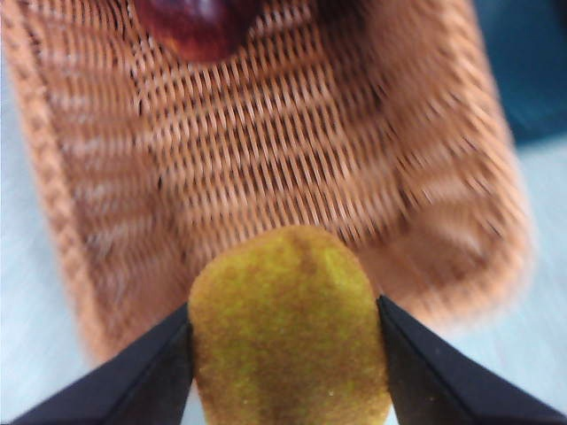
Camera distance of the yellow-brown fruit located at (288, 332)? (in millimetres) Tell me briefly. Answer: Roughly 100 millimetres from the viewpoint.
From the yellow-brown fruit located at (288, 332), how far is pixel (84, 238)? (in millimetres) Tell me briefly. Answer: 123 millimetres or so.
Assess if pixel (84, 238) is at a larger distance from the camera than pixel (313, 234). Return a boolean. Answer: True
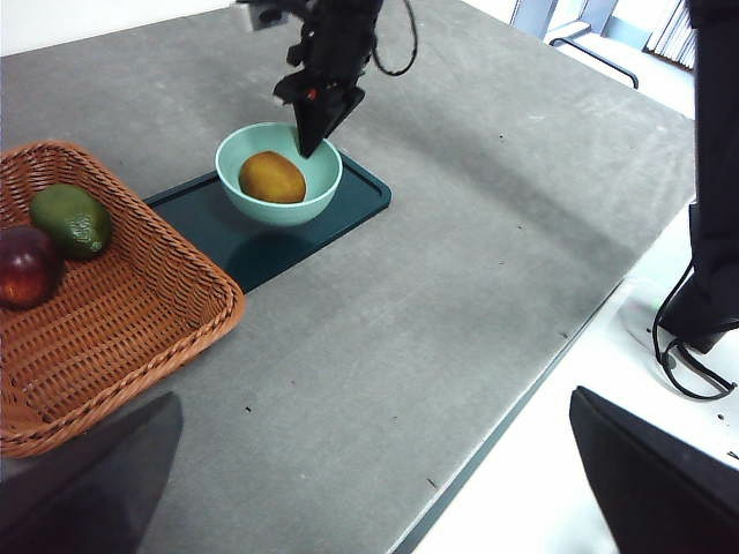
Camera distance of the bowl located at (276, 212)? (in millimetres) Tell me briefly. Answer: Roughly 503 millimetres from the viewpoint.
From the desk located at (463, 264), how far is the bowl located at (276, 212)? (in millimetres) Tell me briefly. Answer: 214 millimetres or so.
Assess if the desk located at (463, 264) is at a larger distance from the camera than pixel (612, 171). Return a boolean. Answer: False
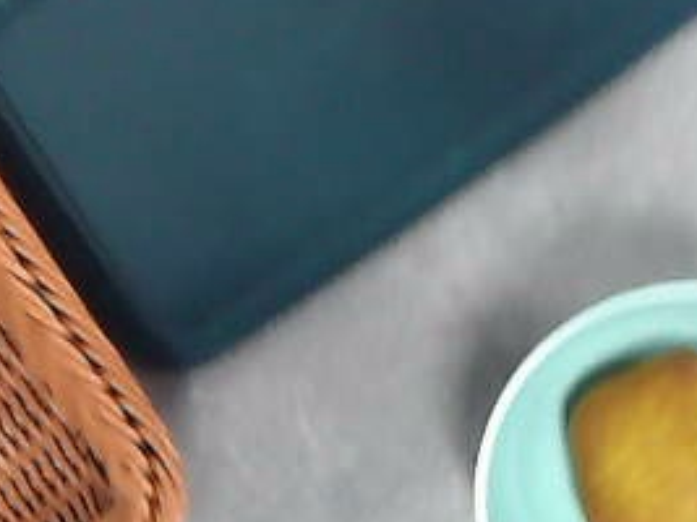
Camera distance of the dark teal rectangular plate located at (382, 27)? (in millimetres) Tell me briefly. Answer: Roughly 419 millimetres from the viewpoint.
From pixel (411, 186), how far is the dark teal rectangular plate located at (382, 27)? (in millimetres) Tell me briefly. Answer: 58 millimetres or so.
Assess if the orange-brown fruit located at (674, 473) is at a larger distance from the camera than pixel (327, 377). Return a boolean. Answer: False
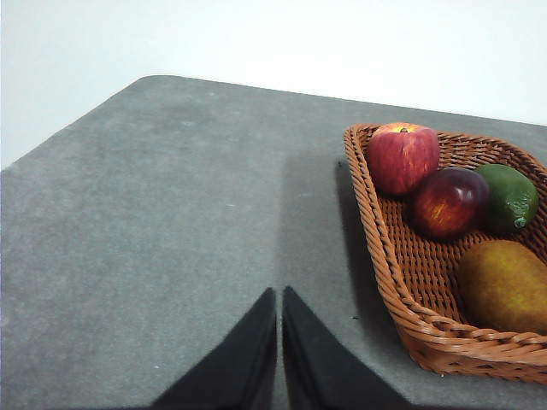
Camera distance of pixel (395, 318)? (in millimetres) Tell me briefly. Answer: Roughly 202 millimetres from the viewpoint.
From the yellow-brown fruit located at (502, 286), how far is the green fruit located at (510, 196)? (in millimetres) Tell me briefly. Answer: 123 millimetres or so.
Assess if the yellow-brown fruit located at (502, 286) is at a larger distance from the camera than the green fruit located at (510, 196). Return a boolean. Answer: False
